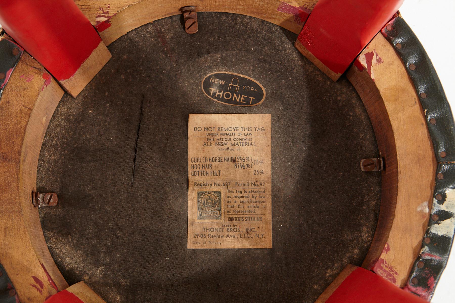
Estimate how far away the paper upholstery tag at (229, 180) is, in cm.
30.6
